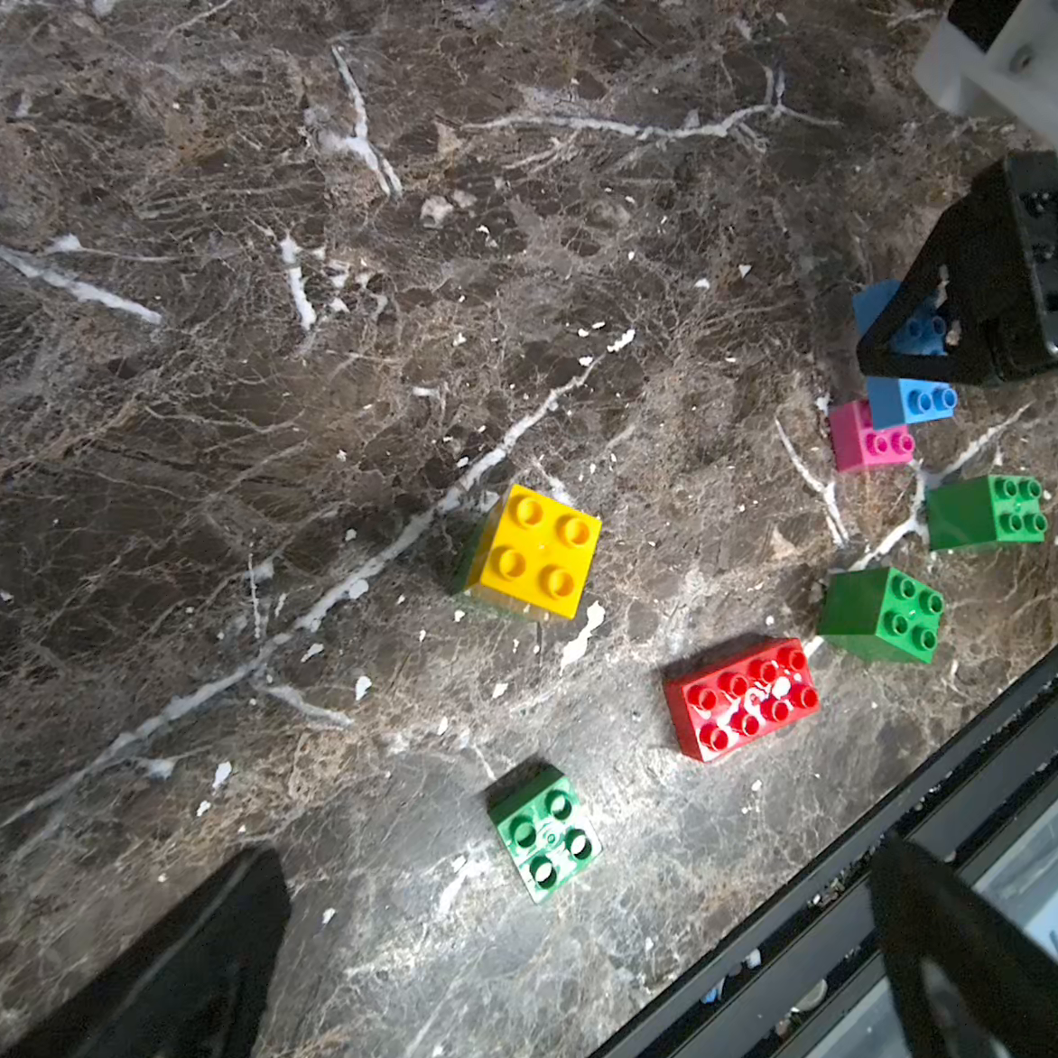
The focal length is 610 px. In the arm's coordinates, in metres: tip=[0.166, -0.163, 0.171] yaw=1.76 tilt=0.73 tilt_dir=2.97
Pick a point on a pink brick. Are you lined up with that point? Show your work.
Pink brick: at (864, 445)
Going straight down, the gripper lands at: (450, 742)
Error right in the image ~ 0.200 m
Error up in the image ~ 0.128 m
Image right, in the arm's axes = (cos(yaw), sin(yaw)) = (cos(1.76), sin(1.76)) = (-0.188, 0.982)
Image up, in the arm's axes = (-sin(yaw), cos(yaw)) = (-0.982, -0.188)
Move = error right * image right + error up * image up = 0.200 * (-0.188, 0.982) + 0.128 * (-0.982, -0.188) = (-0.163, 0.172) m
Target = tip + move = (0.166, -0.163) + (-0.163, 0.172) = (0.003, 0.009) m
Length of the move = sqrt((-0.163)**2 + 0.172**2) = 0.237 m
Lined up (within 0.02 m)? 0.237 >= 0.02, so no
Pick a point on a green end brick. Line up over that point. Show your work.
Green end brick: at (539, 821)
Going straight down, the gripper lands at: (450, 742)
Error right in the image ~ 0.032 m
Error up in the image ~ -0.025 m
Image right, in the arm's axes = (cos(yaw), sin(yaw)) = (cos(1.76), sin(1.76)) = (-0.188, 0.982)
Image up, in the arm's axes = (-sin(yaw), cos(yaw)) = (-0.982, -0.188)
Move = error right * image right + error up * image up = 0.032 * (-0.188, 0.982) + (-0.025) * (-0.982, -0.188) = (0.019, 0.036) m
Target = tip + move = (0.166, -0.163) + (0.019, 0.036) = (0.185, -0.127) m
Length of the move = sqrt(0.019**2 + 0.036**2) = 0.041 m
Lined up before moving (within 0.02 m)? 0.041 >= 0.02, so no
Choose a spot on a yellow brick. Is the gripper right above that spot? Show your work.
Yellow brick: at (533, 558)
Going straight down, the gripper lands at: (450, 742)
Error right in the image ~ 0.014 m
Error up in the image ~ 0.058 m
Image right, in the arm's axes = (cos(yaw), sin(yaw)) = (cos(1.76), sin(1.76)) = (-0.188, 0.982)
Image up, in the arm's axes = (-sin(yaw), cos(yaw)) = (-0.982, -0.188)
Move = error right * image right + error up * image up = 0.014 * (-0.188, 0.982) + 0.058 * (-0.982, -0.188) = (-0.060, 0.003) m
Target = tip + move = (0.166, -0.163) + (-0.060, 0.003) = (0.106, -0.160) m
Length of the move = sqrt((-0.060)**2 + 0.003**2) = 0.060 m
Lined up (within 0.02 m)? 0.060 >= 0.02, so no
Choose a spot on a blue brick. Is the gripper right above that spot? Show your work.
Blue brick: at (900, 400)
Going straight down, the gripper lands at: (450, 742)
Error right in the image ~ 0.195 m
Error up in the image ~ 0.139 m
Image right, in the arm's axes = (cos(yaw), sin(yaw)) = (cos(1.76), sin(1.76)) = (-0.188, 0.982)
Image up, in the arm's axes = (-sin(yaw), cos(yaw)) = (-0.982, -0.188)
Move = error right * image right + error up * image up = 0.195 * (-0.188, 0.982) + 0.139 * (-0.982, -0.188) = (-0.173, 0.165) m
Target = tip + move = (0.166, -0.163) + (-0.173, 0.165) = (-0.007, 0.002) m
Length of the move = sqrt((-0.173)**2 + 0.165**2) = 0.239 m
Lined up (within 0.02 m)? 0.239 >= 0.02, so no
